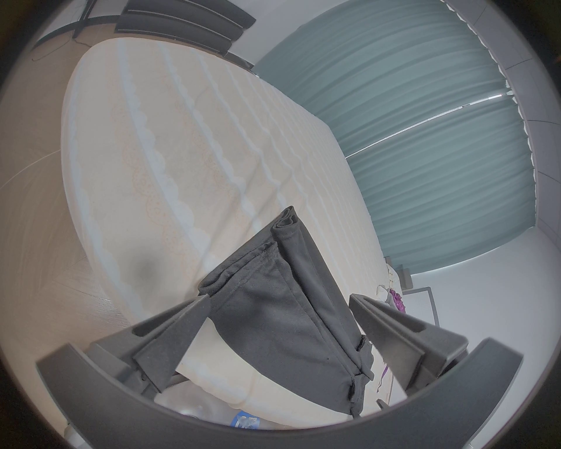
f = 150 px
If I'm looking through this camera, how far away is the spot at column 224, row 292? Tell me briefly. 12.2cm or so.
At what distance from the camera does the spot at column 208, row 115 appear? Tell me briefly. Maybe 17.4cm.
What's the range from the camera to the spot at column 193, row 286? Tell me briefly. 11.0cm, roughly.
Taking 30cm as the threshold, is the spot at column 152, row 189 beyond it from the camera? no
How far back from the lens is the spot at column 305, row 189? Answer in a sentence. The camera is 33.1cm from the spot at column 305, row 189.
